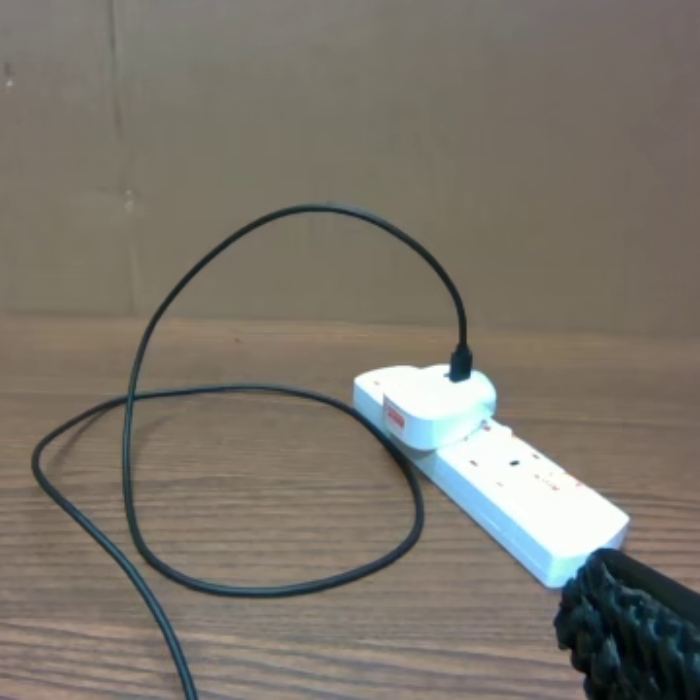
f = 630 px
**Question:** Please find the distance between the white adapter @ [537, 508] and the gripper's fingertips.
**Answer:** 29.3 centimeters

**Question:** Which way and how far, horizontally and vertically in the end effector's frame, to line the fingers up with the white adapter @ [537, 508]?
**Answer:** 14.3 centimeters to the right; 15.2 centimeters down

